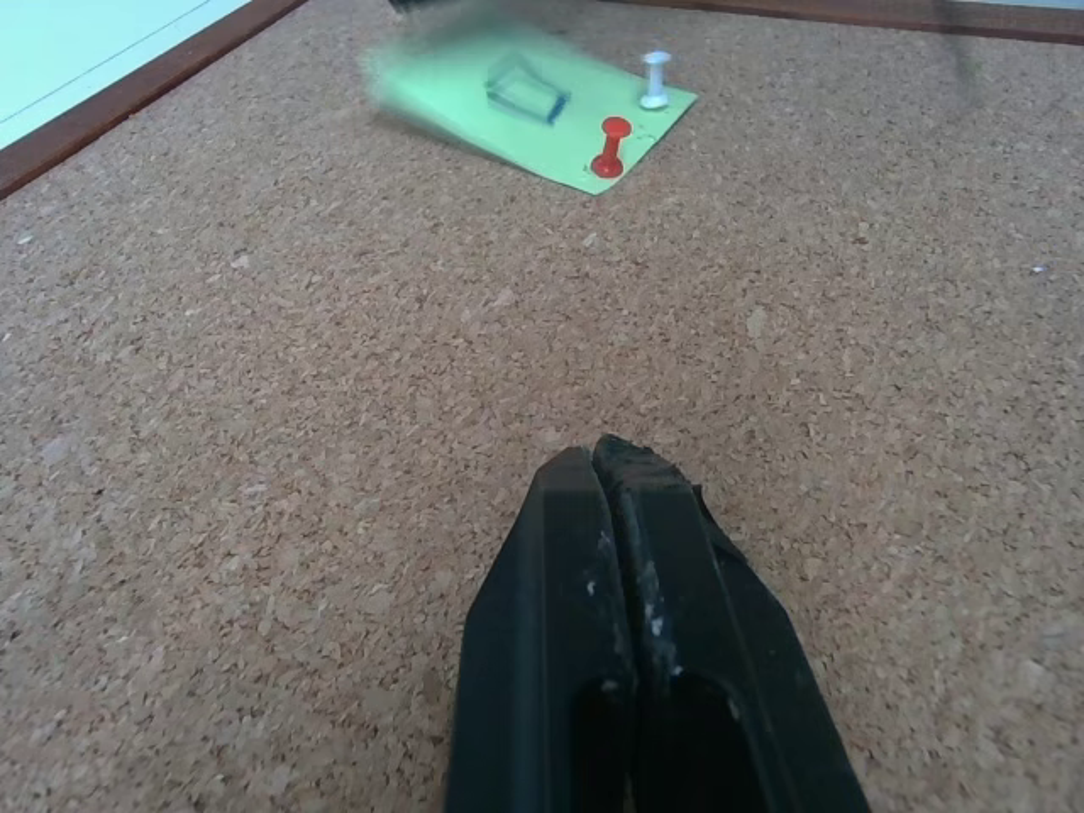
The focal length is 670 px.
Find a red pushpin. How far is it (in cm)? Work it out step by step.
Location: (608, 153)
Endpoints: (604, 178), (618, 115)
Apparent size = √((618 - 604)² + (178 - 115)²) = 65 px
Physical size ≈ 1.5 cm
Distance from the camera = focal length × physical size / apparent size = 670 × 1.5 / 65 = 15.5 cm
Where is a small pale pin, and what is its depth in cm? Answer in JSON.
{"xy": [656, 77], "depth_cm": 18.0}
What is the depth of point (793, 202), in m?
0.148
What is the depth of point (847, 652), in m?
0.087
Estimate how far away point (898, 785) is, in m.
0.077
